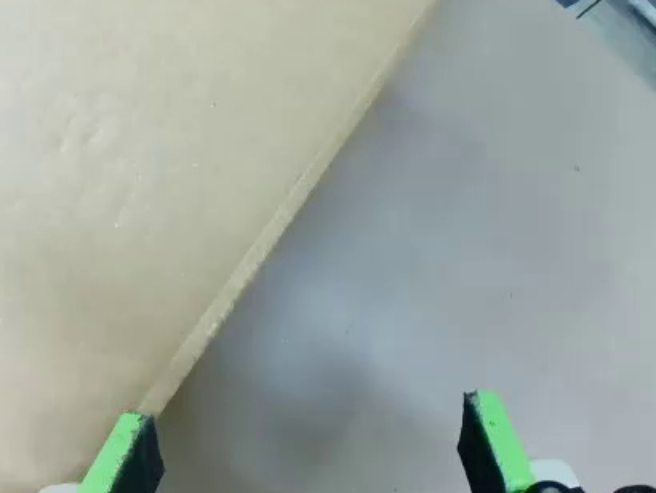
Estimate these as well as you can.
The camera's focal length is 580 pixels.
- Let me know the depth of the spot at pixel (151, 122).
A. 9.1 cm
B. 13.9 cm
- B
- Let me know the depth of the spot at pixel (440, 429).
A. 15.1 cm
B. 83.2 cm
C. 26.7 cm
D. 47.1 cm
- C
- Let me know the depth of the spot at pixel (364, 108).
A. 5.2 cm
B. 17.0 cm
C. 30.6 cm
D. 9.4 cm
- B
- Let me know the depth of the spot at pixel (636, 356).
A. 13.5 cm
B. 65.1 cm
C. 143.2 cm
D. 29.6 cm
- D
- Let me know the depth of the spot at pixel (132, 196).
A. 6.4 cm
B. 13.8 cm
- B
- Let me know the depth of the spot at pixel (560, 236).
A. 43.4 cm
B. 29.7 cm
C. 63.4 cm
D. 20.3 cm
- B
